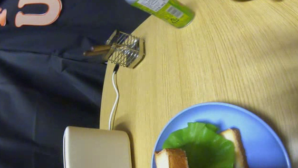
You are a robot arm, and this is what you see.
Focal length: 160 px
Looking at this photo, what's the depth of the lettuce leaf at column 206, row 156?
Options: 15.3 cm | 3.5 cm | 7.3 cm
15.3 cm
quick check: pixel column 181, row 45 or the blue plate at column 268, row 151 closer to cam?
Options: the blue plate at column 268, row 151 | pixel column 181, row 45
the blue plate at column 268, row 151
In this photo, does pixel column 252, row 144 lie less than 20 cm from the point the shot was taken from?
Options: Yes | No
Yes
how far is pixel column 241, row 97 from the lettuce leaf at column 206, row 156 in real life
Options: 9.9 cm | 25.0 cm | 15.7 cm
9.9 cm
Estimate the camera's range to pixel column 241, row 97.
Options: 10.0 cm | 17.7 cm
17.7 cm
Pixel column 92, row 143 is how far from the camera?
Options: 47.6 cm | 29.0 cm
29.0 cm
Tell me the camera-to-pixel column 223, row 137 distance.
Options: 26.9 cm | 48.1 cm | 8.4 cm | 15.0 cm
15.0 cm
